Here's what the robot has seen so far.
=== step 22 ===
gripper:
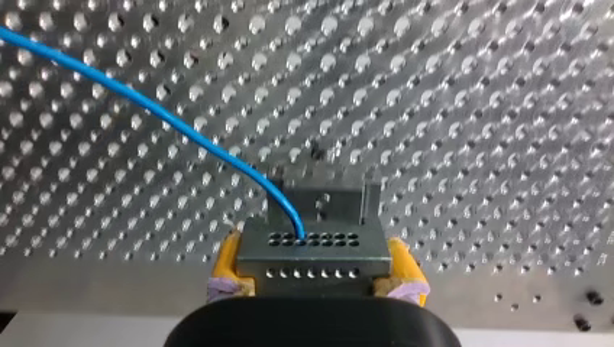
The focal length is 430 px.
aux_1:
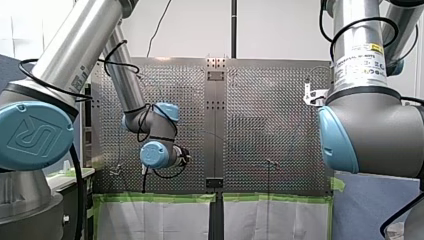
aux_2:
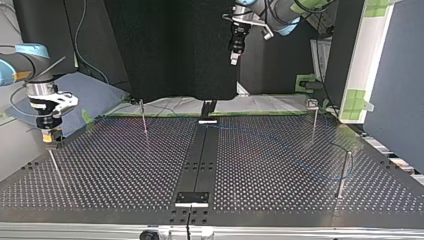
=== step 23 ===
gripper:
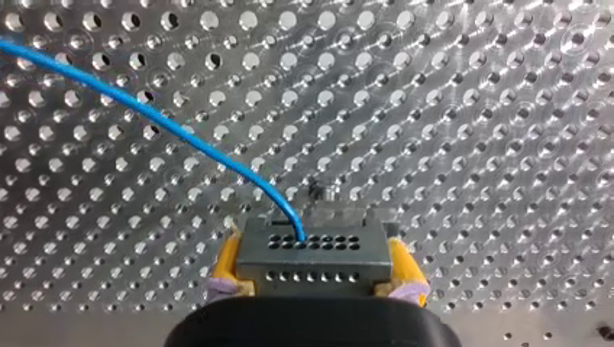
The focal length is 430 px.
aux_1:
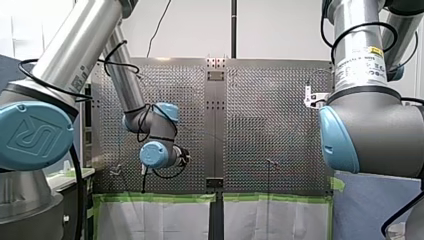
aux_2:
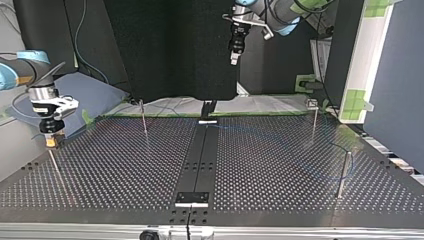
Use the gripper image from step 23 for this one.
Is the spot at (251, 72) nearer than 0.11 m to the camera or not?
no
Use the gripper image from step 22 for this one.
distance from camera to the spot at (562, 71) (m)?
0.242
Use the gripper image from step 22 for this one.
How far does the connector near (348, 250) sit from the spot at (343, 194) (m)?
0.018
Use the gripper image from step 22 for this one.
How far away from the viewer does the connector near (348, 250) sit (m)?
0.119
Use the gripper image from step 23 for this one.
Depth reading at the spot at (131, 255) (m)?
0.285
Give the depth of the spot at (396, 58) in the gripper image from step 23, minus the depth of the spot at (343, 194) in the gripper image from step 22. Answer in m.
0.099
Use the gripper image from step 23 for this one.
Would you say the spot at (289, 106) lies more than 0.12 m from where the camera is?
yes
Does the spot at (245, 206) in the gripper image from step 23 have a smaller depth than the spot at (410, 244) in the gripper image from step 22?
yes
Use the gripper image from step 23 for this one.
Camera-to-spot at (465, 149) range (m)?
0.249
